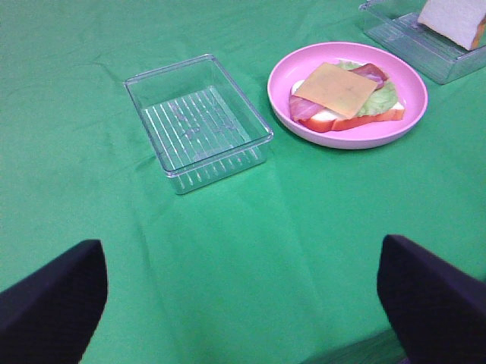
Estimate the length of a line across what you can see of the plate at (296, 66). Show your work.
Real size ≈ 20.7 cm
Endpoints: (268, 95), (427, 95)
Apparent size = 427 - 268 = 159 px
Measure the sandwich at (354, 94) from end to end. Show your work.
Real size ≈ 14.5 cm
Endpoints: (289, 101), (396, 90)
Apparent size = sqrt((396 - 289)^2 + (101 - 90)^2) = 108 px
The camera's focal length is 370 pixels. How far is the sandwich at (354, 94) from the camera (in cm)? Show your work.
Distance = focal length * real size / apparent size = 370 * 14.5 / 108 = 49.7 cm
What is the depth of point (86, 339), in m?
0.106
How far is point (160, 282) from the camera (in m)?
0.372
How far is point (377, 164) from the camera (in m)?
0.460
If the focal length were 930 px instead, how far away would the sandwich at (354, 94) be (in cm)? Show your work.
Distance = focal length * real size / apparent size = 930 * 14.5 / 108 = 124.9 cm
